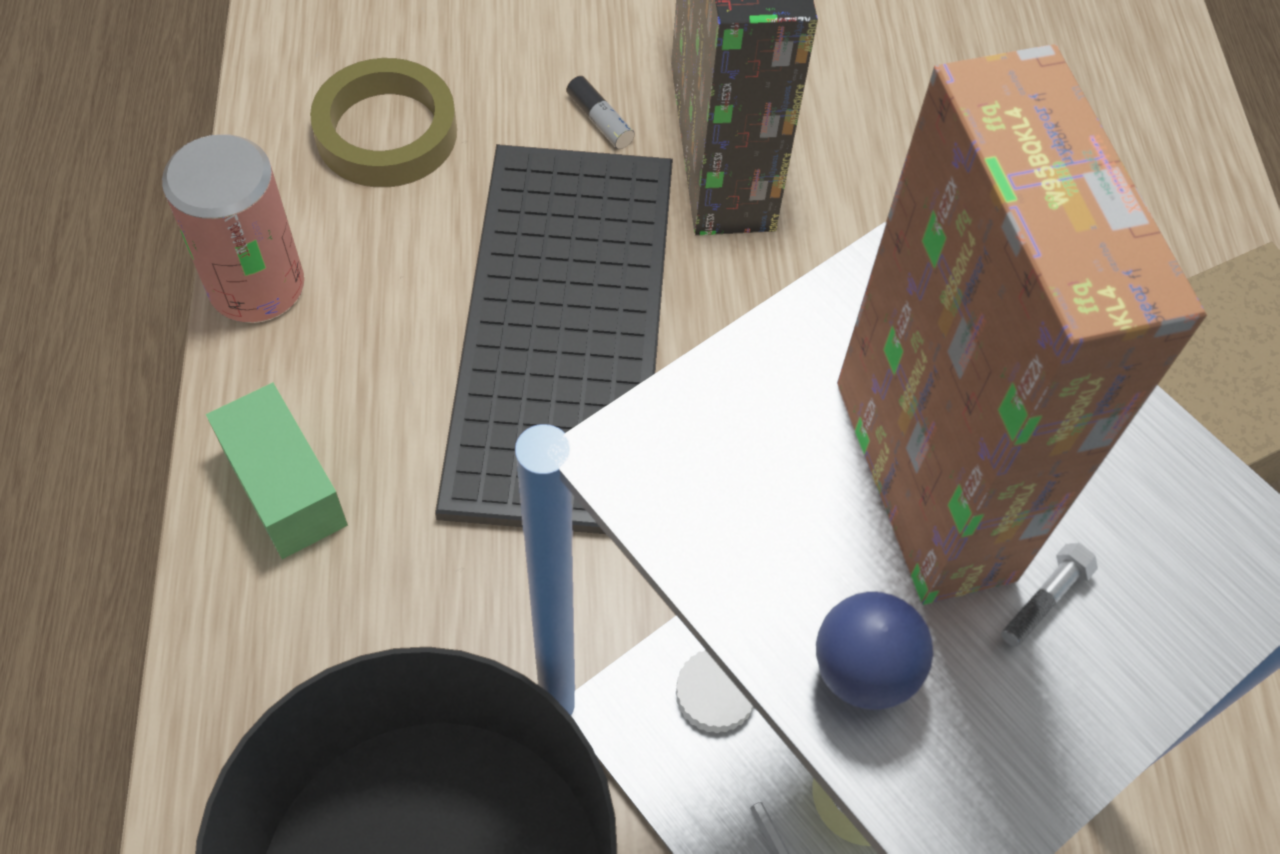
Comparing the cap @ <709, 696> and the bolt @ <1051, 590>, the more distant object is the cap.
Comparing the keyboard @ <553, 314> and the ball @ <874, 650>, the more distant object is the keyboard.
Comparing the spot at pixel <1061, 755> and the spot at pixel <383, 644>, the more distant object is the spot at pixel <383, 644>.
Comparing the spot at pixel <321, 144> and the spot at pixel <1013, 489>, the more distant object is the spot at pixel <321, 144>.
